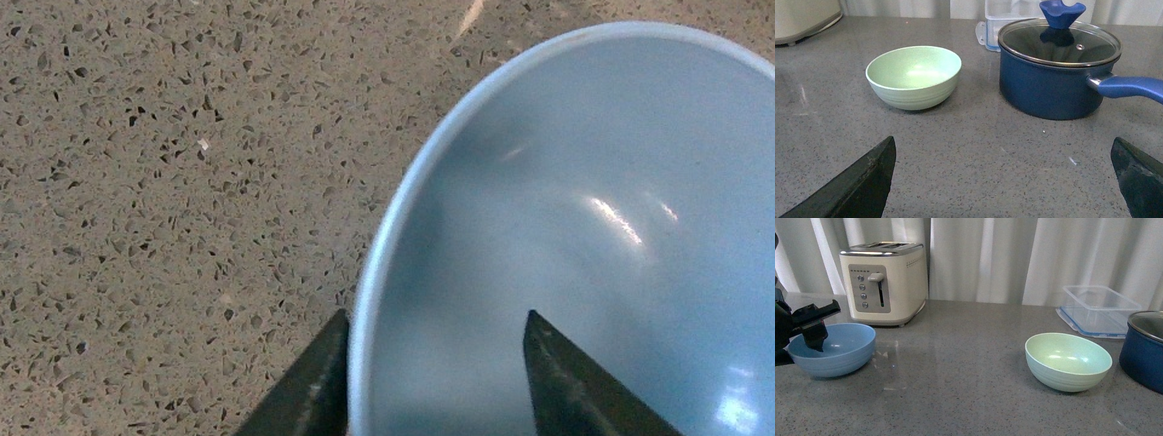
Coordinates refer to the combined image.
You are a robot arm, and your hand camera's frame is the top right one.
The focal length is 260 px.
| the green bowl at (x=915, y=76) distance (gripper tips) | 34 cm. |
